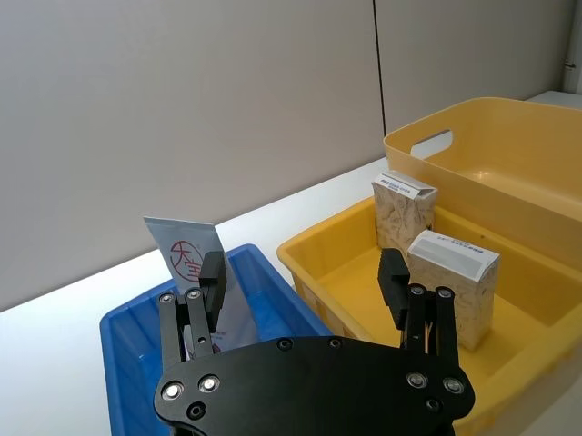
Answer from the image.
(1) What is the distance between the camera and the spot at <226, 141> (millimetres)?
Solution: 525
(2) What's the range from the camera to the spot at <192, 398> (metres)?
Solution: 0.109
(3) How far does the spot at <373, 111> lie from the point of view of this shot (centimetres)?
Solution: 62.6
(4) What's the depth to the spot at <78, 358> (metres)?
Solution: 0.397
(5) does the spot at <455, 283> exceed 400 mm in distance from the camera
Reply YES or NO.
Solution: NO
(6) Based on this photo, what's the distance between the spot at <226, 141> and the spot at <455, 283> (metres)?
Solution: 0.374
